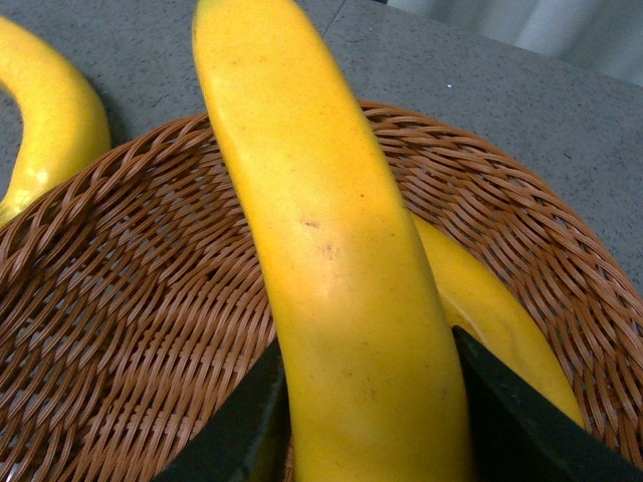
[request] Of the point at (567,438) and the point at (596,78), is the latter farther from the camera?
[reply] yep
[request] Now find how far the held banana @ (332,252) is from the point at (190,223).
[reply] 13.9 centimeters
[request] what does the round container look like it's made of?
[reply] woven brown wicker
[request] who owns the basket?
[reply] can't tell from the photo
[request] Depth check: which is nearer the camera, the held banana @ (332,252) or the resting banana @ (503,310)?
[reply] the held banana
[request] How far into the scene is the point at (523,276), counting from the camera?
[reply] 18.2 centimeters
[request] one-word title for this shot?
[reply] Bananas
